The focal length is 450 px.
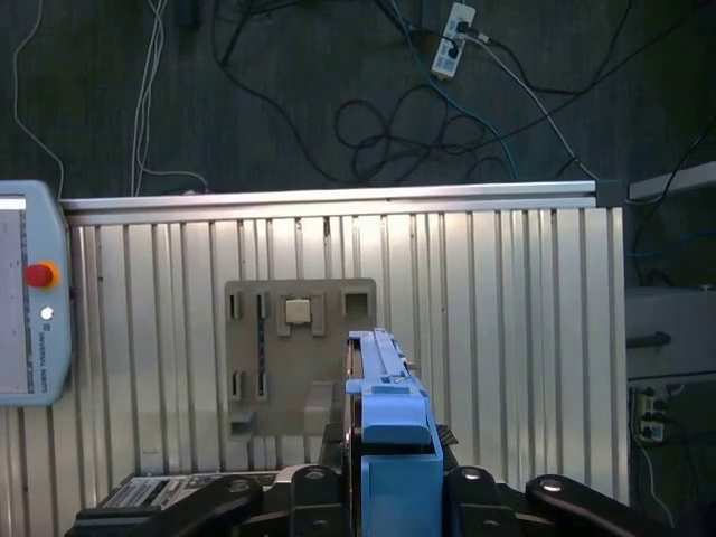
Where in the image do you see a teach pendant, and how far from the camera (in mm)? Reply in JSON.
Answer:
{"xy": [28, 292], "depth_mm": 569}

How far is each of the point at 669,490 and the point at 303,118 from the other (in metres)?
1.734

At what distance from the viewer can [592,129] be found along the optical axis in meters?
1.459

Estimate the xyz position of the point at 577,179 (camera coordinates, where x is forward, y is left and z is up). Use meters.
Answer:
(1.461, -0.735, 0.317)

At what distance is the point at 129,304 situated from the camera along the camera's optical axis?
2.010 ft

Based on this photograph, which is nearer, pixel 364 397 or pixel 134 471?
pixel 364 397

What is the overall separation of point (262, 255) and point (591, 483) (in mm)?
569

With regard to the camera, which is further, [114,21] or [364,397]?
[114,21]

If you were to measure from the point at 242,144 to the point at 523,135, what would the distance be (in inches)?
36.33

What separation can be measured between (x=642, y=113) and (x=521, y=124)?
1.343 ft

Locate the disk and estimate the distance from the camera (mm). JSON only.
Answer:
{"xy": [386, 385], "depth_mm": 130}

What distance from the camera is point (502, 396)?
2.039ft

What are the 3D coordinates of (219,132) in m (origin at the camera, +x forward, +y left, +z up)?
(1.440, 0.445, 0.465)

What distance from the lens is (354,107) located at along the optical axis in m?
1.445

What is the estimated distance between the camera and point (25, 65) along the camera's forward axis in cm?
144.3

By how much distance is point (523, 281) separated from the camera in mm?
620

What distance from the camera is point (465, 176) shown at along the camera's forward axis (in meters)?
1.456

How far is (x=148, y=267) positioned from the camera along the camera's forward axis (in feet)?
2.008

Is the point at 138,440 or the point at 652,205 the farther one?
the point at 652,205
